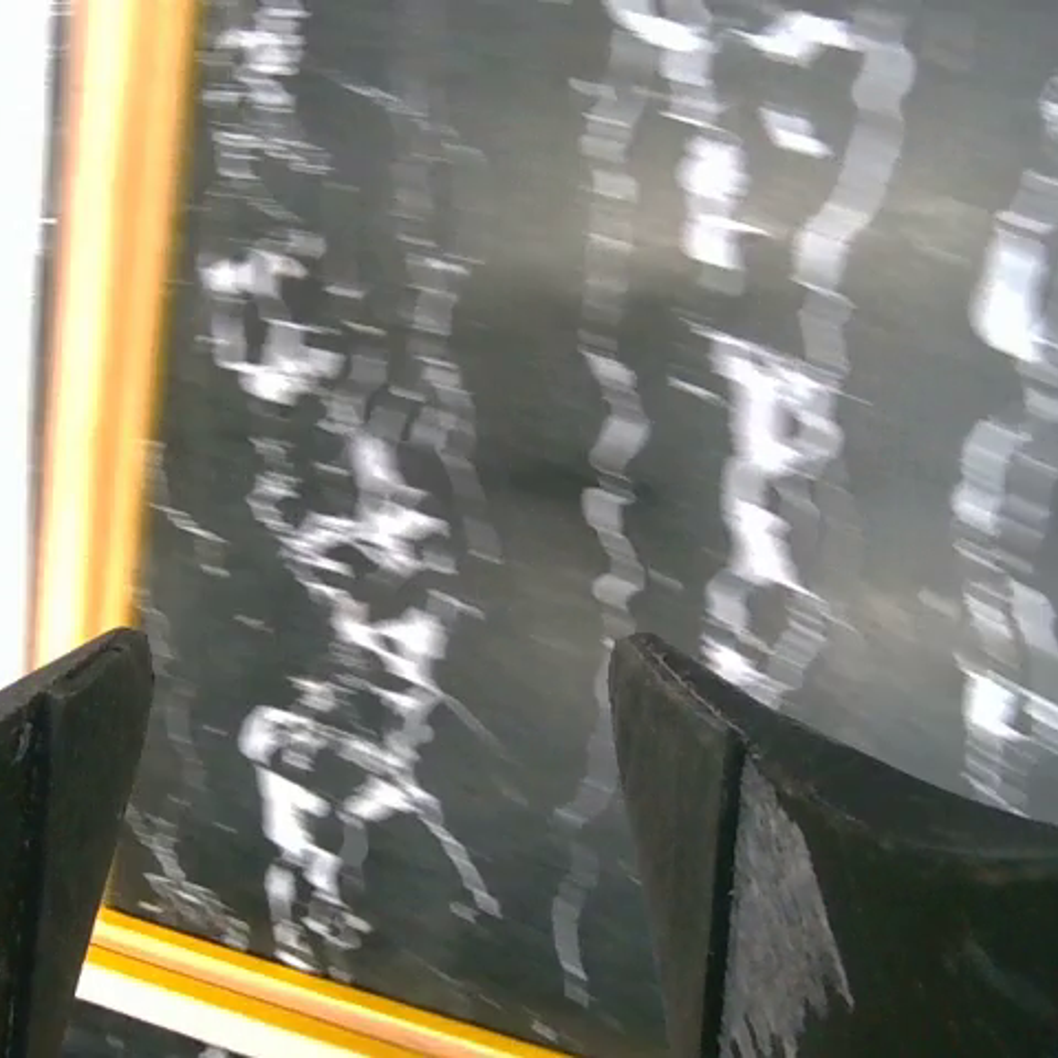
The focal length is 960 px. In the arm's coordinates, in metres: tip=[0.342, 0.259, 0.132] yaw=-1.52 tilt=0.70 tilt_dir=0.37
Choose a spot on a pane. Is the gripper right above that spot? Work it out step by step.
Pane: pixel (776, 340)
Spot straight below the gripper: (498, 516)
Gap right in the image ≈ 0.067 m
Gap up in the image ≈ 0.047 m
Image right, in the arm's axes = (cos(yaw), sin(yaw)) = (cos(-1.52), sin(-1.52)) = (0.051, -0.999)
Image up, in the arm's axes = (-sin(yaw), cos(yaw)) = (0.999, 0.051)
Move = gap right × image right + gap up × image up = 0.067 × (0.051, -0.999) + 0.047 × (0.999, 0.051) = (0.050, -0.065) m
New position = tip + move = (0.342, 0.259) + (0.050, -0.065) = (0.392, 0.194) m
Length of the move = √(0.050² + (-0.065)²) = 0.082 m
Lined up (within 0.02 m)? 0.082 ≥ 0.02, so no
